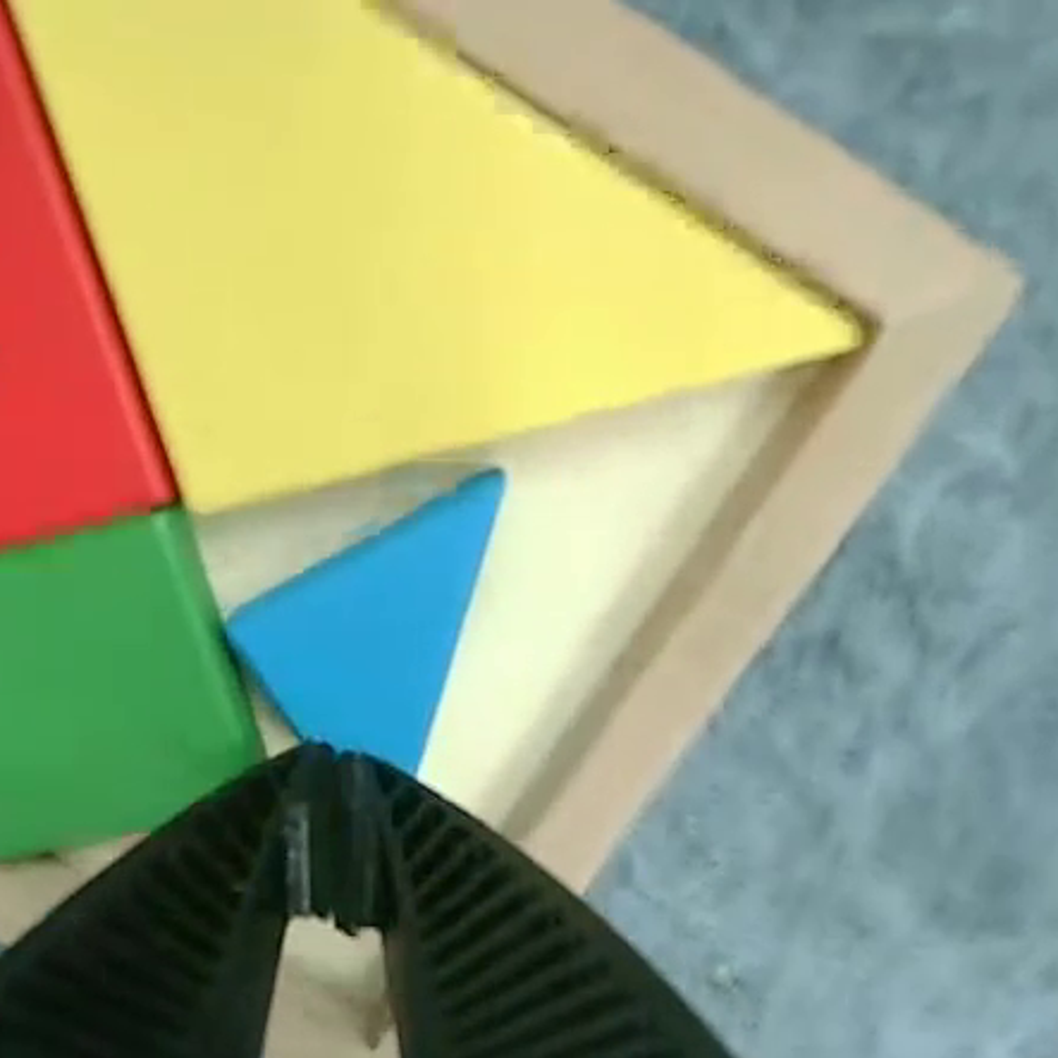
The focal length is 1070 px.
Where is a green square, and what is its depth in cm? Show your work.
Pixel: (58, 684)
Edge pixels: (20, 548), (118, 834)
Apparent span = √((118 - 20)² + (834 - 548)²) = 302 px
Real span ≈ 3.6 cm
Distance from the camera = focal length × real span / apparent span = 1070 × 3.6 / 302 = 12.8 cm
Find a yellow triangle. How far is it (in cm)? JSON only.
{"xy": [380, 218], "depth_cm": 10.2}
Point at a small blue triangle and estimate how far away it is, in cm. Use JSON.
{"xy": [373, 626], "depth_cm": 11.8}
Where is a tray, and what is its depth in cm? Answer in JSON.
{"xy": [810, 514], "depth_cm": 11.3}
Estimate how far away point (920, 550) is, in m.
0.121
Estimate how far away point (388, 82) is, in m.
0.098
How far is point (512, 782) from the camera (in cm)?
13.1
